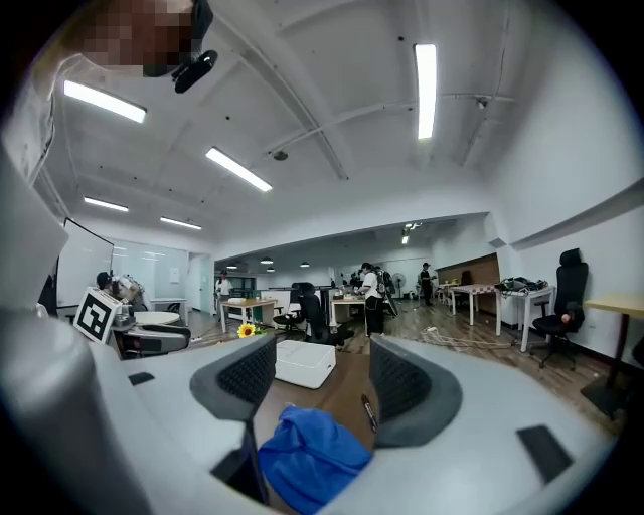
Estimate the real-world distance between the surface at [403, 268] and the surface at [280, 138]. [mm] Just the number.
5426

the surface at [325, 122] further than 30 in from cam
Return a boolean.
true

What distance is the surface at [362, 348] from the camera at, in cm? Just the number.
223.9

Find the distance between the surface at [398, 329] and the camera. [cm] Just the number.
287.2

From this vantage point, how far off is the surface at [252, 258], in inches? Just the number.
212.1

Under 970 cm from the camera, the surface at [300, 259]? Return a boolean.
true

